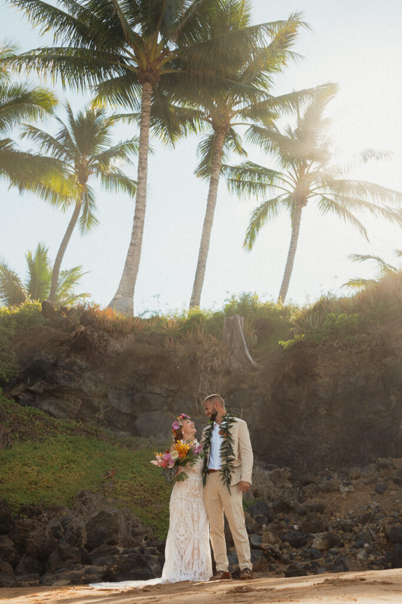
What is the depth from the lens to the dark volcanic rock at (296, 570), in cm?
654.7
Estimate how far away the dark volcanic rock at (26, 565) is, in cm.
728.9
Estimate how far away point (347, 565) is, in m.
6.38
